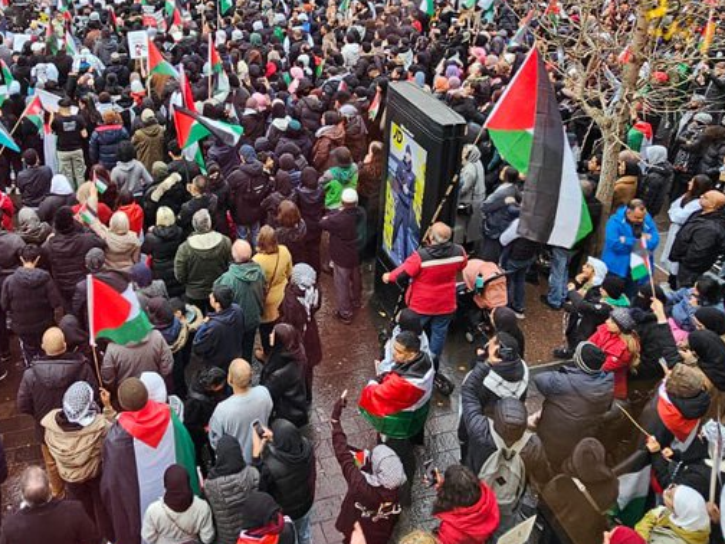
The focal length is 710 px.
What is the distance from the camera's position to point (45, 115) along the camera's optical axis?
31.3 ft

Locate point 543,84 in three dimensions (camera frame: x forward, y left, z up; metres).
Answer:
(6.85, -1.70, 1.83)

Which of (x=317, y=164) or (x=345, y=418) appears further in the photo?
(x=317, y=164)

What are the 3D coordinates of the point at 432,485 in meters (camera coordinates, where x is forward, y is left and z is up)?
(6.38, -0.51, -1.64)

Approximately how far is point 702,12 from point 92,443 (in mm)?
9662

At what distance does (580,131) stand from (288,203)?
7.04 m

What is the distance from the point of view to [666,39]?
9.49m

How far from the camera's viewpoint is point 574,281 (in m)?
8.26

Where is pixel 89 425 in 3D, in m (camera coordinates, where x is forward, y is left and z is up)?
(4.80, 1.82, -0.97)

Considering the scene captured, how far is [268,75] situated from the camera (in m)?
11.9

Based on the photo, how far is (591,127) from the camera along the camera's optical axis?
10.9m

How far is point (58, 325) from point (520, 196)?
491cm

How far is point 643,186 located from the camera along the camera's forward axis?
1006 centimetres

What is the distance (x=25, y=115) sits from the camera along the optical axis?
9.07m

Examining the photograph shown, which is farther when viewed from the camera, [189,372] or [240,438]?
[189,372]

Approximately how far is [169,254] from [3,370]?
2.09 meters

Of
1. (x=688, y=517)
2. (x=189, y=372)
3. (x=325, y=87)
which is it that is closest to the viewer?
(x=688, y=517)

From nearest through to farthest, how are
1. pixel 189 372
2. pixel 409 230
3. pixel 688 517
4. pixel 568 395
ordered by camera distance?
pixel 688 517
pixel 568 395
pixel 189 372
pixel 409 230

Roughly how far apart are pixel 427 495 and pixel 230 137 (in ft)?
15.3

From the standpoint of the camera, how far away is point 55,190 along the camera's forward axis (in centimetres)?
789

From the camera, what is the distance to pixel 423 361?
214 inches

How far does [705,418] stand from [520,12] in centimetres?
1385

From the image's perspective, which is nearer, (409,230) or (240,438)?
(240,438)
